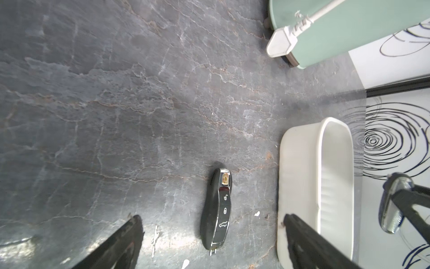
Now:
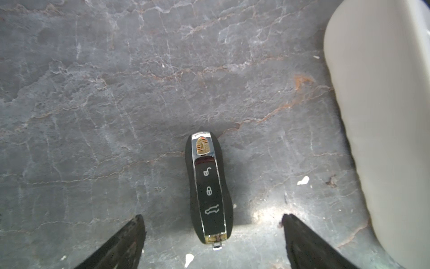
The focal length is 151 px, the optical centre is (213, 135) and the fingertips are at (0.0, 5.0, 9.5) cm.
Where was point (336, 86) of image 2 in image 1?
[281, 166]
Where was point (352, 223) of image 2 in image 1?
[269, 243]
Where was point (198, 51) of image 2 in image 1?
[232, 115]
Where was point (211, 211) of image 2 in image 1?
[222, 225]
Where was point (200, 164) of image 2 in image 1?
[221, 191]
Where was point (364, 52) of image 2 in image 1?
[298, 159]
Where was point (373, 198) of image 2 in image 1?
[281, 229]
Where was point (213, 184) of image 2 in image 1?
[228, 206]
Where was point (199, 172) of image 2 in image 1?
[221, 196]
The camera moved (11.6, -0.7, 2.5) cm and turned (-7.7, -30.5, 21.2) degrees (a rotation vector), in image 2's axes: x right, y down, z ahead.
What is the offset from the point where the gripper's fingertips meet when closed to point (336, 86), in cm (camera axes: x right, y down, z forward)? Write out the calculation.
Match in image 1: (281, 166)
Lens distortion: small
Corrected for the turn = (281, 166) rotated by (7.7, 30.5, -21.2) degrees = (431, 94)
Disparity in x = 431 − 336 = 95 px
Pixels from centre = 431 − 213 = 218 px
Depth = (focal length × move right − pixels from centre × move ahead) ÷ disparity = (151 × 11.6 − 218 × 2.5) ÷ 95 = (1751.6 − 545) ÷ 95 = 1206.6 ÷ 95 = 12.7 cm
Right of the camera ≈ 10.5 cm
Down from the camera ≈ -3.9 cm
Offset = (right, down, depth) − fingertips = (10.5, -3.9, 12.7) − (0.0, 5.0, 9.5) = (10.5, -8.9, 3.2) cm
Would the fingertips close on that exact spot? no
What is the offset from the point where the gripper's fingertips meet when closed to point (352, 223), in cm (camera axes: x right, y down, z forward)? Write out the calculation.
Match in image 1: (269, 243)
Lens distortion: small
Corrected for the turn = (269, 243) rotated by (7.7, 30.5, -21.2) degrees = (442, 207)
Disparity in x = 442 − 352 = 90 px
Pixels from centre = 442 − 213 = 229 px
Depth = (focal length × move right − pixels from centre × move ahead) ÷ disparity = (151 × 11.6 − 229 × 2.5) ÷ 90 = (1751.6 − 572.5) ÷ 90 = 1179.1 ÷ 90 = 13.1 cm
Right of the camera ≈ 12.1 cm
Down from the camera ≈ 7.1 cm
Offset = (right, down, depth) − fingertips = (12.1, 7.1, 13.1) − (0.0, 5.0, 9.5) = (12.1, 2.1, 3.6) cm
Would the fingertips close on that exact spot? no
